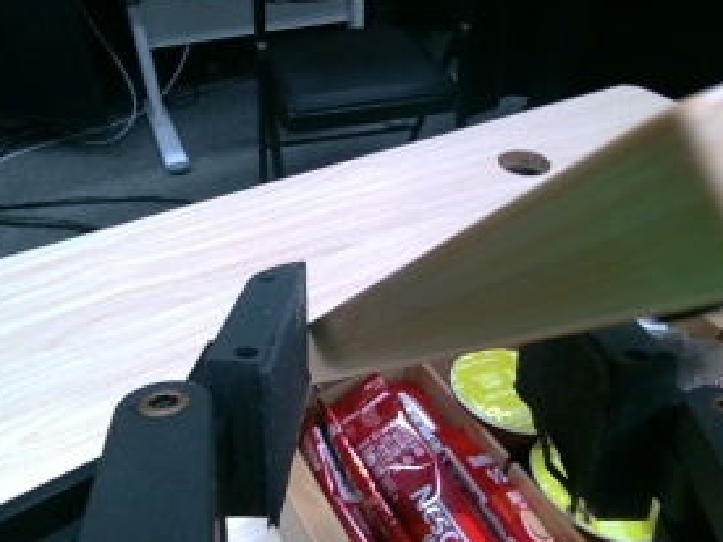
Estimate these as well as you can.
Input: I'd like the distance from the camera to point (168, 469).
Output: Estimated at 0.2 ft.
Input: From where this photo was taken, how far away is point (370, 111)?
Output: It's roughly 3.8 ft from the lens.
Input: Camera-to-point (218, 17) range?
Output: About 6.4 ft.
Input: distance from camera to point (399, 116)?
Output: 3.9 ft.
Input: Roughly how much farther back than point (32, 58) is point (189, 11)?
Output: About 1.2 ft further away.
